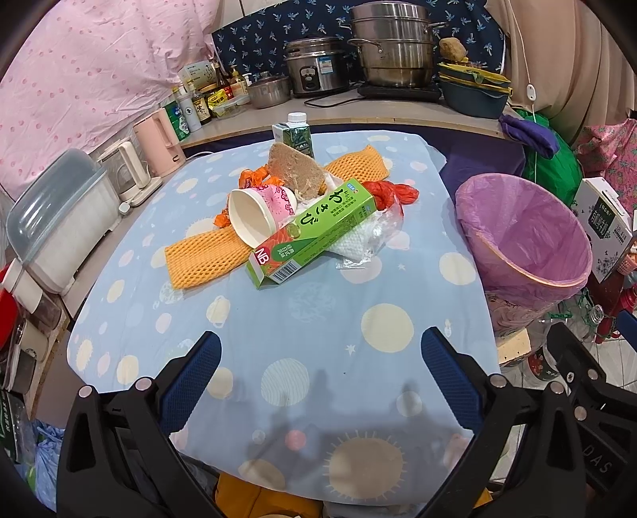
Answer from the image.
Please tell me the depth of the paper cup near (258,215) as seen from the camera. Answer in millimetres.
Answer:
287
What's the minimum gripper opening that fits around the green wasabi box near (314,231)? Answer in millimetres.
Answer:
52
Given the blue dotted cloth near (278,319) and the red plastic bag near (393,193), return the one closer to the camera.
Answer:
blue dotted cloth
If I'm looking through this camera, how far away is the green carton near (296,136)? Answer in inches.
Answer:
12.7
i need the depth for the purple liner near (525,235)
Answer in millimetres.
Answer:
353
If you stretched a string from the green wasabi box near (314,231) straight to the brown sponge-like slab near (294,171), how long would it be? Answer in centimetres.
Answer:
14.0
